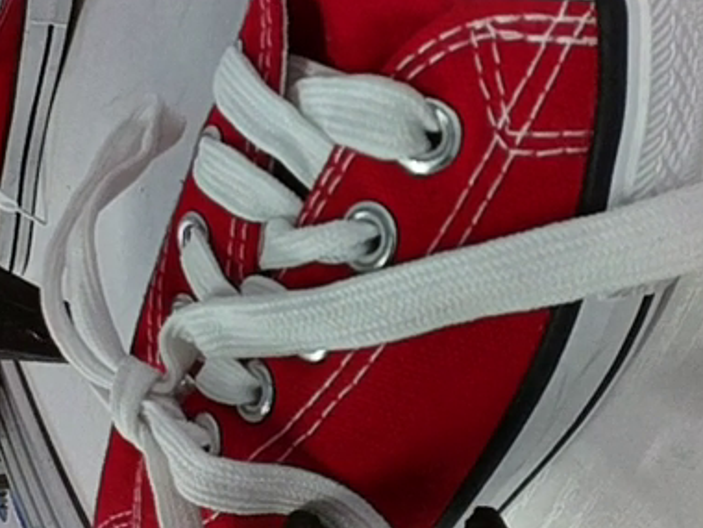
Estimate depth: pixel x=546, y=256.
Pixel x=546, y=256 sits about 75 mm away.
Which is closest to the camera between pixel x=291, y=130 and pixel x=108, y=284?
Pixel x=291, y=130 sits closer.
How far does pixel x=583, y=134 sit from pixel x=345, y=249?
It's about 35 mm.
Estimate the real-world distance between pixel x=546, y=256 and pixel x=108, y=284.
Best guess: 232 mm.
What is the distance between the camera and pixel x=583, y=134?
About 74 mm.
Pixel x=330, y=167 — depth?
About 92 mm.
